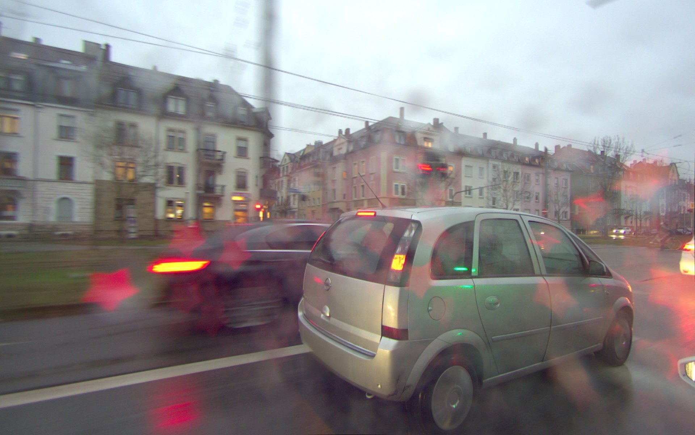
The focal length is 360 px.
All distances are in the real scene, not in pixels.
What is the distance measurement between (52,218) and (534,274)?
39.1 m

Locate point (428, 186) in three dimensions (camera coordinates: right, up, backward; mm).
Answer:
(2403, 993, -11000)

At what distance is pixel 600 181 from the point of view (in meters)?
38.2

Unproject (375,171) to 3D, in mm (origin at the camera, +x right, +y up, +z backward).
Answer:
(3494, 6566, -50042)

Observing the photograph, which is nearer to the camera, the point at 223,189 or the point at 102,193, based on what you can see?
the point at 102,193

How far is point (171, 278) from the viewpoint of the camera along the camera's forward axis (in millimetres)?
4329

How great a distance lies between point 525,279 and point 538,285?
0.18 m

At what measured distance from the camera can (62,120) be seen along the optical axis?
31.5 metres

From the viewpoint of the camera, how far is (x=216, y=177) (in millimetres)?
37961

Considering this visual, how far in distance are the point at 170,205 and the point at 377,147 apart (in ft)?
88.8

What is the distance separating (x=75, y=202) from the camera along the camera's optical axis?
3177 cm

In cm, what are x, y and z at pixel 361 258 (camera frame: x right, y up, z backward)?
(7, -23, -226)

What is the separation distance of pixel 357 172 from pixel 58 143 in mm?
35119

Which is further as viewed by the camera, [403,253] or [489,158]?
[489,158]

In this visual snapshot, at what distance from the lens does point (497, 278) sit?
9.27 ft

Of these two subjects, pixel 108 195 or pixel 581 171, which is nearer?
pixel 108 195

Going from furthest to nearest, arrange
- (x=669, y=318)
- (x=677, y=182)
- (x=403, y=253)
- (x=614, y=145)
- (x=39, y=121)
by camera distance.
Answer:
(x=614, y=145) > (x=39, y=121) > (x=677, y=182) > (x=669, y=318) > (x=403, y=253)

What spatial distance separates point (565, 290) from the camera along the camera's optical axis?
10.7 feet

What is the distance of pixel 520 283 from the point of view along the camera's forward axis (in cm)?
303

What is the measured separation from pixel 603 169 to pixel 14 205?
5936cm

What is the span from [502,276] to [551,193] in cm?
3450

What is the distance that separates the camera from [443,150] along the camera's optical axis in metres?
54.2

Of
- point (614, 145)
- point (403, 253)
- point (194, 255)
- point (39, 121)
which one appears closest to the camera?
point (403, 253)
